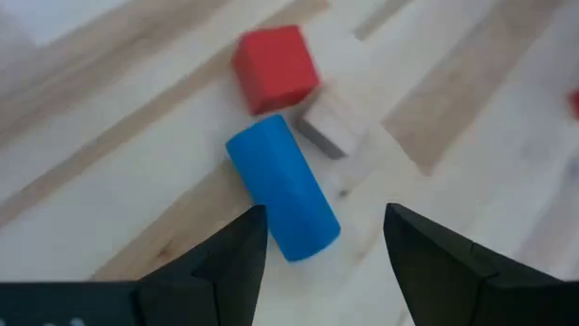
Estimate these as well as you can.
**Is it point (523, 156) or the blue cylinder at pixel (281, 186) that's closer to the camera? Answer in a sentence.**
The blue cylinder at pixel (281, 186) is in front.

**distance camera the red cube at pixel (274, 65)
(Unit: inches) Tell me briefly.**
Around 5.4 inches.

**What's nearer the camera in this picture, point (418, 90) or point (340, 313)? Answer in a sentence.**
That would be point (340, 313).

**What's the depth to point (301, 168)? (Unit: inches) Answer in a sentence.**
The depth is 5.4 inches.

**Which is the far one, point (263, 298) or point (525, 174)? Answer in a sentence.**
Point (525, 174) is farther.

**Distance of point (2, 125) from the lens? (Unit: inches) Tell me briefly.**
Somewhere near 5.0 inches.

